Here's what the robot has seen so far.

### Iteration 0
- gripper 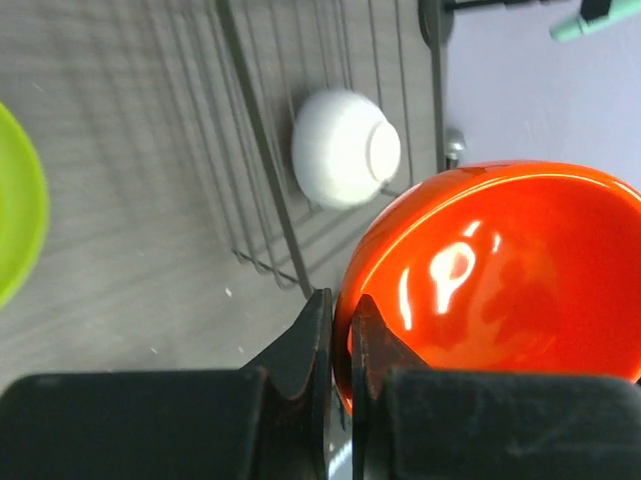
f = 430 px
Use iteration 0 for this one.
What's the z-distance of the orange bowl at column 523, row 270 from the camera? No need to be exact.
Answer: 16 cm
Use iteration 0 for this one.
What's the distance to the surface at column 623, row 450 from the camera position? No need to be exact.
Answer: 3 cm

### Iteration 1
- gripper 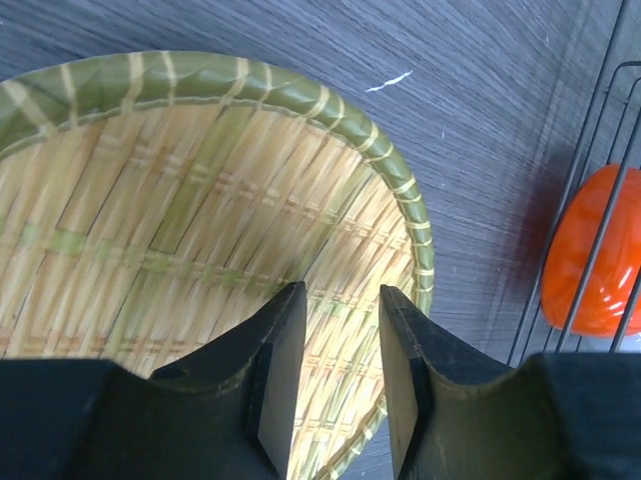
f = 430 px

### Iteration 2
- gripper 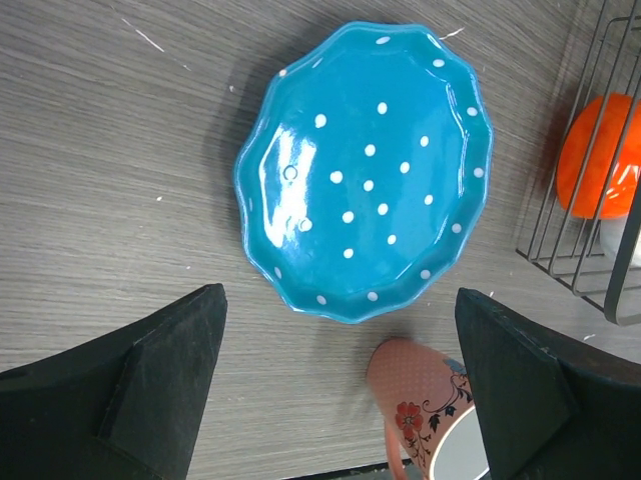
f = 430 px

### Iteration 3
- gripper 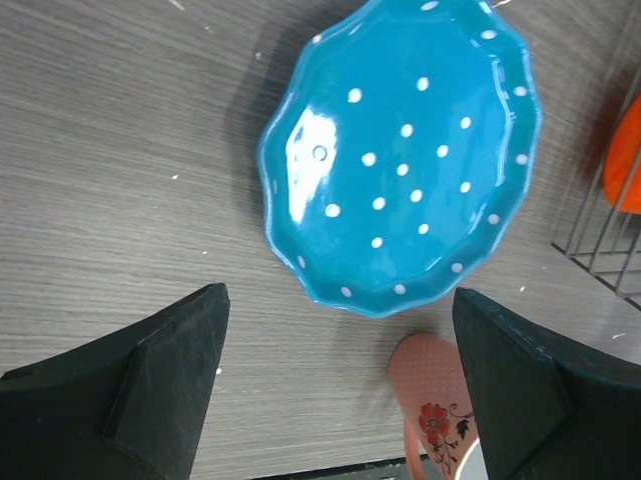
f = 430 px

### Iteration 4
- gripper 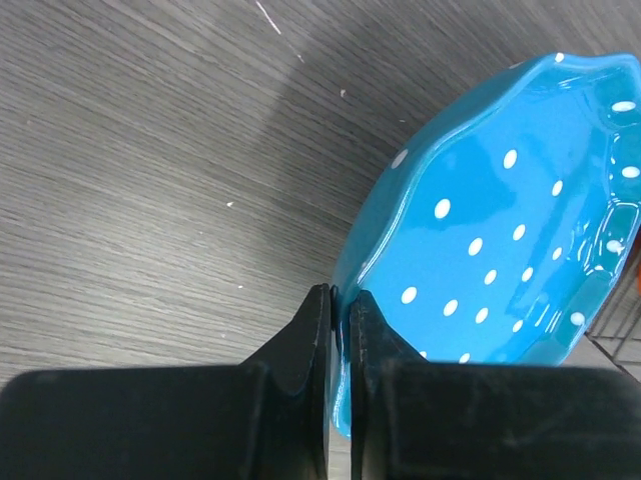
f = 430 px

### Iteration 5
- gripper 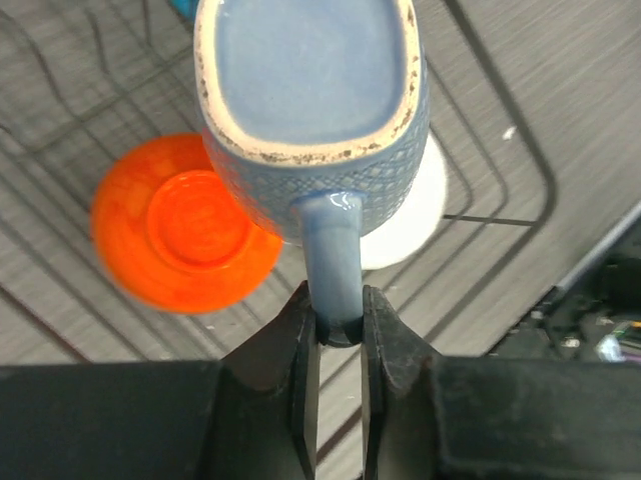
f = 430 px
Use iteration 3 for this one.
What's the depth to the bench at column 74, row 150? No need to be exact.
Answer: 20 cm
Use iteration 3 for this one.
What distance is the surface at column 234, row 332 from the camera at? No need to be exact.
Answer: 27 cm
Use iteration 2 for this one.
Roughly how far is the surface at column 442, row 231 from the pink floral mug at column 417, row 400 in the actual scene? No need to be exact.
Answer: 13 cm
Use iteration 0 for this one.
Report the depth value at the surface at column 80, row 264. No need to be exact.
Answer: 29 cm
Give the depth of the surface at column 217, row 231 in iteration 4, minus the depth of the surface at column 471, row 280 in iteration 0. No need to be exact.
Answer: 4 cm
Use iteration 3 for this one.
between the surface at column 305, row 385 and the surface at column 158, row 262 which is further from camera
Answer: the surface at column 305, row 385
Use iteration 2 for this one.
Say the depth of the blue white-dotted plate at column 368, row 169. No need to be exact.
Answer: 29 cm
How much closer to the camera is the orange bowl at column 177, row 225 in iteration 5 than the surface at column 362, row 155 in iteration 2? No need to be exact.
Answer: 7 cm
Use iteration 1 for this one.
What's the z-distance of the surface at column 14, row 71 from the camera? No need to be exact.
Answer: 11 cm
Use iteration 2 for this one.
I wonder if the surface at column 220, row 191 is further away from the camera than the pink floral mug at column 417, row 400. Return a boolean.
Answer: false
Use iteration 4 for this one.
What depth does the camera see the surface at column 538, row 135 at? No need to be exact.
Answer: 17 cm
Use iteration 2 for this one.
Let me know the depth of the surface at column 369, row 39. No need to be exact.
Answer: 25 cm
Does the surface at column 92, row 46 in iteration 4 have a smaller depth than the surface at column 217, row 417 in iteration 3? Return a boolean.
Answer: true
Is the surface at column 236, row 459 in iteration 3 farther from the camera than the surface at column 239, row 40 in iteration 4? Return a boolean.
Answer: true
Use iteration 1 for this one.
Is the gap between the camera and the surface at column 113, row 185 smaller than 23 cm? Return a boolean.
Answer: true
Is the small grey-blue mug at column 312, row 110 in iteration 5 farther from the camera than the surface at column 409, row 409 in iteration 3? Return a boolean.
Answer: false
